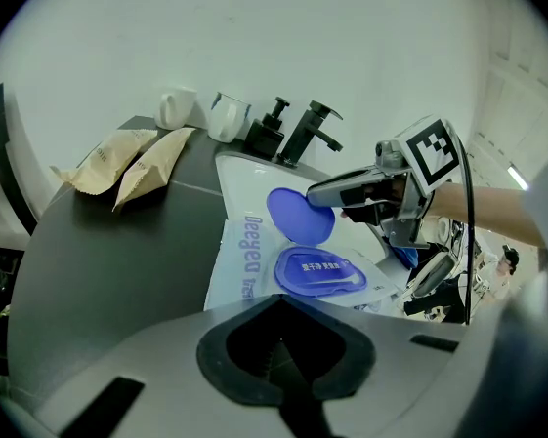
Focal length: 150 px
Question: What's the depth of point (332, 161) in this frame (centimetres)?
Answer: 49.2 cm

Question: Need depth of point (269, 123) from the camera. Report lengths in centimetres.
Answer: 29.6 cm

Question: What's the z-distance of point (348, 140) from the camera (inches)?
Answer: 17.4 in

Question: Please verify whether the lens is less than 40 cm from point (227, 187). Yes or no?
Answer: yes

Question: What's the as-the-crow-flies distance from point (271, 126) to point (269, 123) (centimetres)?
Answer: 0.8 cm

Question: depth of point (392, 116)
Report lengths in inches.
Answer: 15.7 in

